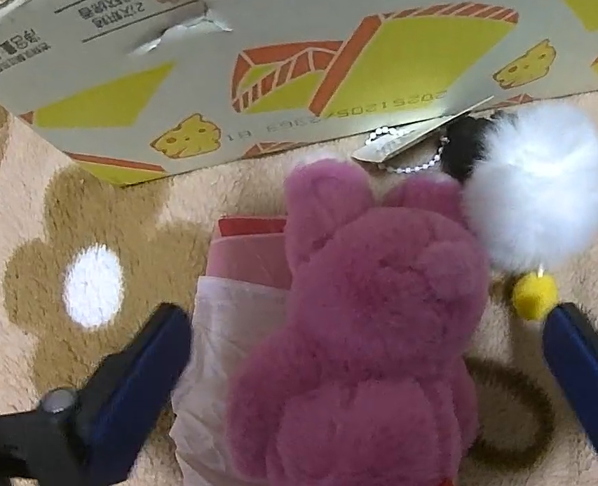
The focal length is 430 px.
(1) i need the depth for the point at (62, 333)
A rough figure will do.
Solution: 0.17 m
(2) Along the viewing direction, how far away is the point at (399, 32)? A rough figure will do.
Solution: 0.11 m
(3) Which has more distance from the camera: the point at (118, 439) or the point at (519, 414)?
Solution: The point at (519, 414)
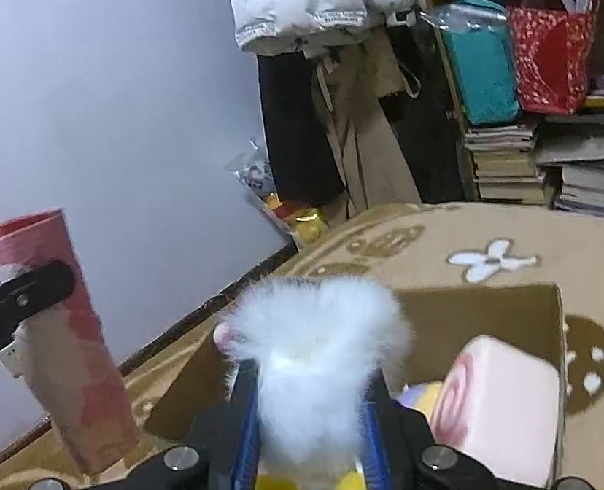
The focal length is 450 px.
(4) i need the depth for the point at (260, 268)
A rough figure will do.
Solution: 1.51 m
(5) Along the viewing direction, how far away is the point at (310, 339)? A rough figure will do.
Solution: 0.10 m
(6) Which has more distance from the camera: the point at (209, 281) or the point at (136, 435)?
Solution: The point at (209, 281)
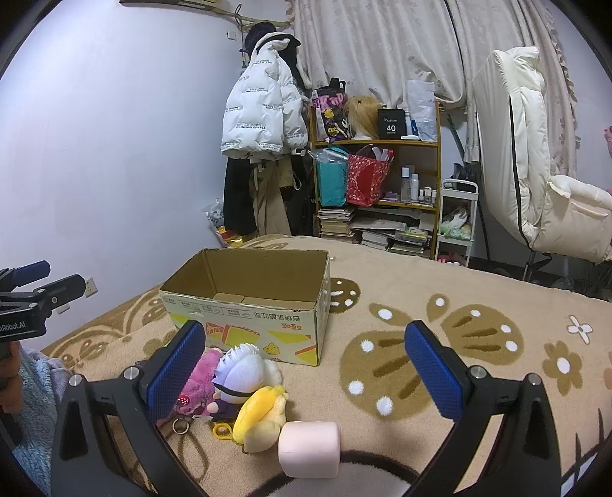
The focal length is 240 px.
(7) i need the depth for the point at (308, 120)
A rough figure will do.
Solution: 1.15 m
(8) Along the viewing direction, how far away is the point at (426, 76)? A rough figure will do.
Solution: 0.85 m
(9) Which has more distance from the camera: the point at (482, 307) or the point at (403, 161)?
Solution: The point at (403, 161)
